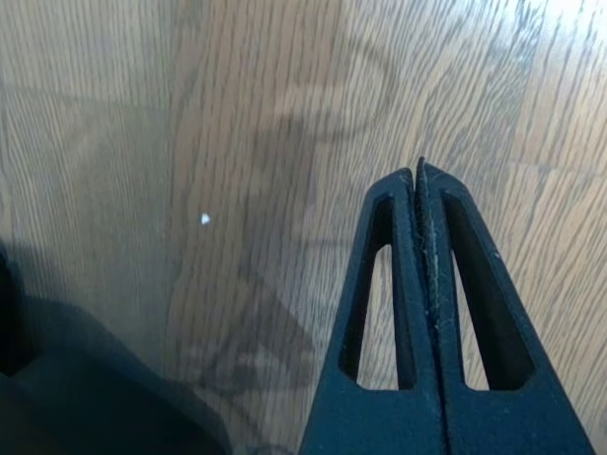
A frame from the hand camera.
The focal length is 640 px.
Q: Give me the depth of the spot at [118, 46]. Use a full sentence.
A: Along the camera's viewing axis, the spot at [118, 46] is 46.8 centimeters out.
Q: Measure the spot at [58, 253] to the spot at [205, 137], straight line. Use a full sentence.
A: A straight line from the spot at [58, 253] to the spot at [205, 137] would be 16.8 centimeters long.
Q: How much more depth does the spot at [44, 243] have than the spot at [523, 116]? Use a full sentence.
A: The camera's distance to the spot at [44, 243] is greater than its distance to the spot at [523, 116] by 10.0 centimeters.
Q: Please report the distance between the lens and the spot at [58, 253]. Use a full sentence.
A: The spot at [58, 253] lies at roughly 54.8 centimeters from the camera.
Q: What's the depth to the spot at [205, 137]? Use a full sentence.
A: The z-distance from the camera to the spot at [205, 137] is 48.7 centimeters.
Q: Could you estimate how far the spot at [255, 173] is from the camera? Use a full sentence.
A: The distance between the lens and the spot at [255, 173] is 49.3 centimeters.
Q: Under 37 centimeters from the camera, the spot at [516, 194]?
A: no
